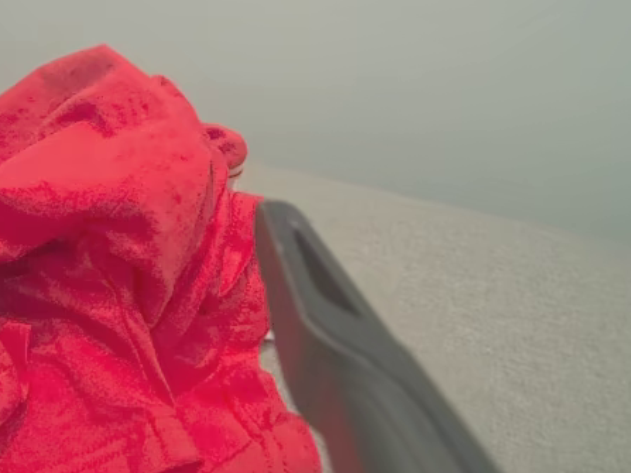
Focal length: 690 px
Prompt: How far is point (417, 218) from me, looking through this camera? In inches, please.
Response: about 19.9 inches

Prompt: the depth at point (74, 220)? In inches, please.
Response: about 8.6 inches

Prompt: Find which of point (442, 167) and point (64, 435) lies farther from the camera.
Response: point (442, 167)

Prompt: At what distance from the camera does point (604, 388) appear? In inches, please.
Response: about 14.4 inches

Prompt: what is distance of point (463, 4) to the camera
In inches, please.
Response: about 28.2 inches

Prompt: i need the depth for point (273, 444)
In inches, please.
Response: about 9.8 inches

